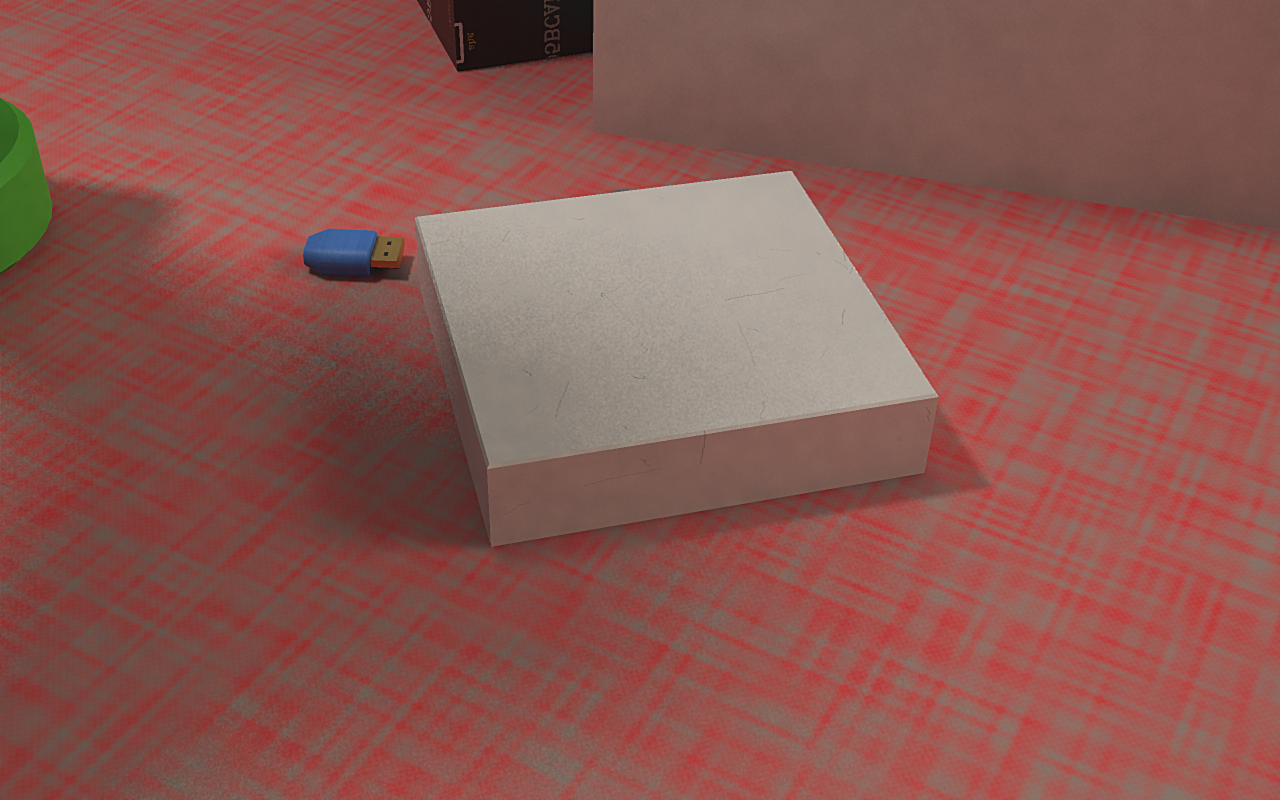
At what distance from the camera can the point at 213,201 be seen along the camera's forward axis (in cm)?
54.4

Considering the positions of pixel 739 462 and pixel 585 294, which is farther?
pixel 585 294

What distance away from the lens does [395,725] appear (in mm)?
371

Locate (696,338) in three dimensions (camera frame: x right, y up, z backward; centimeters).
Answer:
(1.6, 1.7, -44.2)

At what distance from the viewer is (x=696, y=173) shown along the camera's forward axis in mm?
566

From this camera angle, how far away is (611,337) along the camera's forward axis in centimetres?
44.1

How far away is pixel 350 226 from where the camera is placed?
0.534 m

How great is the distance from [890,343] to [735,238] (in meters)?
0.066

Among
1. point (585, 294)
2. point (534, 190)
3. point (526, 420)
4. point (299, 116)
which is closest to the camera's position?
point (526, 420)

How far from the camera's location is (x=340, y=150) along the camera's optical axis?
573 millimetres

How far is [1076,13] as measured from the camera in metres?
0.516

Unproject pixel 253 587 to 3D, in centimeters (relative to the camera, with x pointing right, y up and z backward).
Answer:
(-10.0, -4.8, -40.4)

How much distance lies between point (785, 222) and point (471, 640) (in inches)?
6.87

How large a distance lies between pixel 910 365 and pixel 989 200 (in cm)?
14.6

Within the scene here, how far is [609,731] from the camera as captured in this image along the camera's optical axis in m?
0.371

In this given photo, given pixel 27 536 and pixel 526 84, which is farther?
pixel 526 84

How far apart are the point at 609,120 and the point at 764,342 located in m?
0.173
